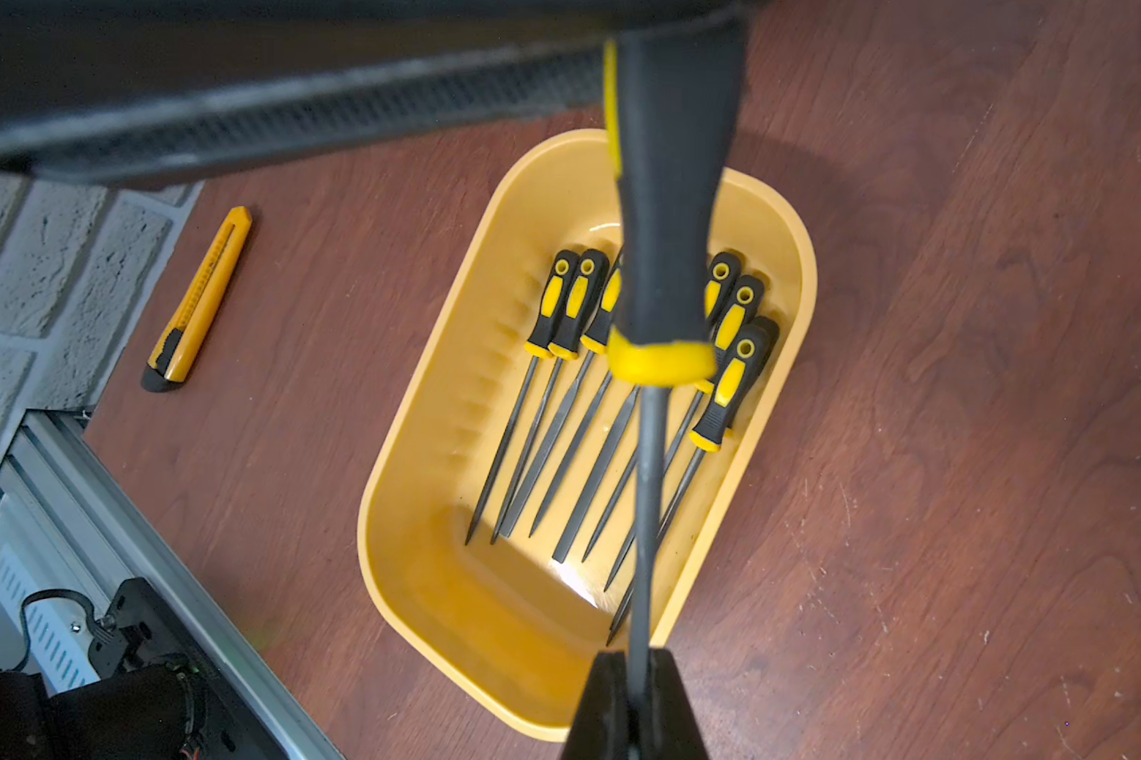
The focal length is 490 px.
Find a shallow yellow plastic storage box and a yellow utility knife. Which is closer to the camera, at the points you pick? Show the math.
Shallow yellow plastic storage box: at (505, 616), depth ~ 27.4 cm
Yellow utility knife: at (173, 356), depth ~ 38.9 cm
Depths: 27.4 < 38.9
Answer: shallow yellow plastic storage box
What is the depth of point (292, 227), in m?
0.38
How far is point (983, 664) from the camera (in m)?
0.22
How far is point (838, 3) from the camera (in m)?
0.27
